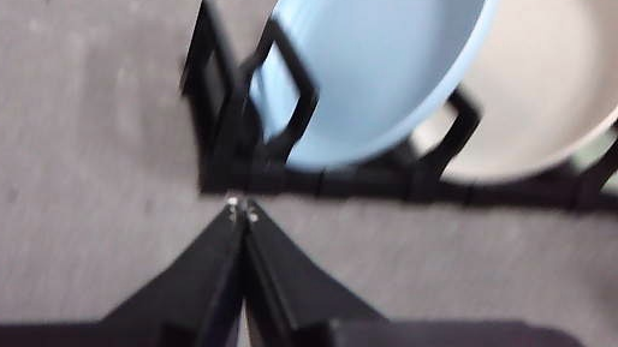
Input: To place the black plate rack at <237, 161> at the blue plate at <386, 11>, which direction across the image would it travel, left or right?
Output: right
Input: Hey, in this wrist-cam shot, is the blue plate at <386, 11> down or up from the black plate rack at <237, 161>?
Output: up
